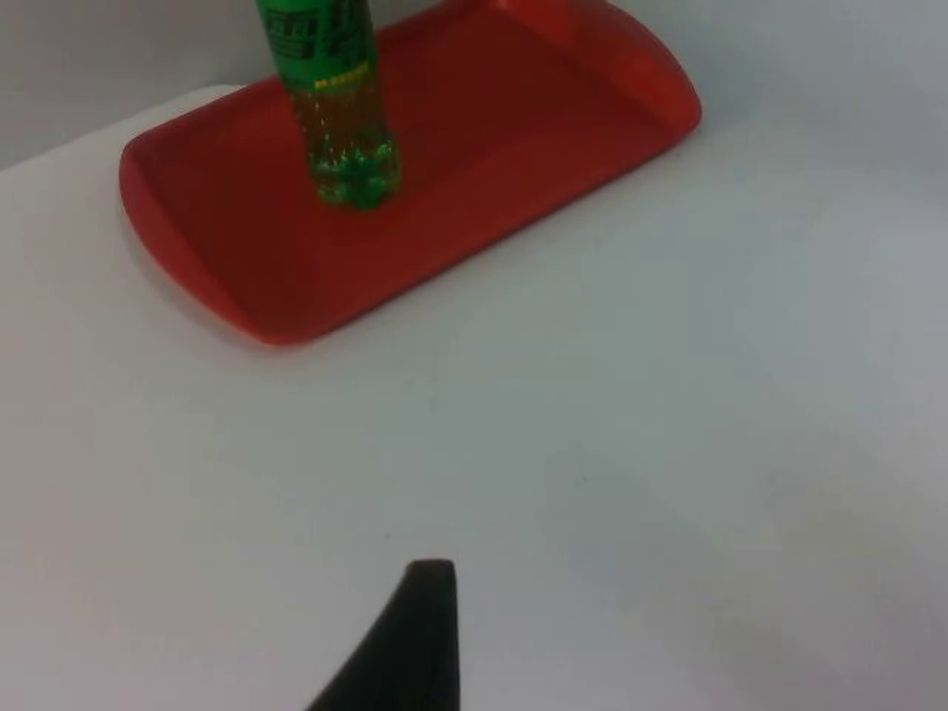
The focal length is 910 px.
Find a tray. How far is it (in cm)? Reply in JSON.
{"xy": [525, 102], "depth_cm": 67.1}
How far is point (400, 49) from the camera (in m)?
0.730
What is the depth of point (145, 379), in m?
0.535
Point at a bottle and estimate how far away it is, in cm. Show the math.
Position in the image: (323, 51)
Opposite edges: (293, 109), (380, 89)
Span in pixels = √((380 − 293)² + (109 − 89)²) = 89 px
Actual span ≈ 5.4 cm
Distance from the camera = focal length × actual span / span in pixels = 910 × 5.4 / 89 = 55.2 cm
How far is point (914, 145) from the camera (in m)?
0.604
